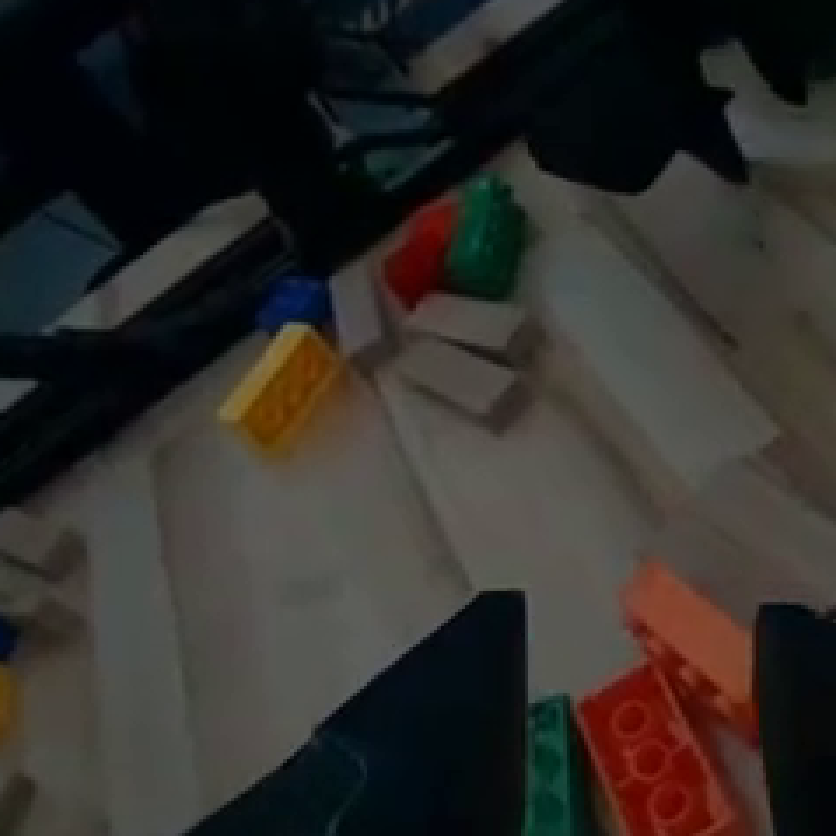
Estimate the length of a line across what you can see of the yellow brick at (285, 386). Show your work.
Physical size ≈ 6.3 cm
Opposite edges: (246, 437), (321, 341)
Apparent size = √((321 - 246)² + (437 - 341)²) = 122 px
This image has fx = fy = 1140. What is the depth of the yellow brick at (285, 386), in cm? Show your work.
Distance = focal length × physical size / apparent size = 1140 × 6.3 / 122 = 58.9 cm
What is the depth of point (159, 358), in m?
0.672
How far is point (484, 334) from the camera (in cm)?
54.1
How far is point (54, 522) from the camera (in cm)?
64.2
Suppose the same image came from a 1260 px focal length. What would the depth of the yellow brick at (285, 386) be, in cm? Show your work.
Distance = focal length × physical size / apparent size = 1260 × 6.3 / 122 = 65.1 cm
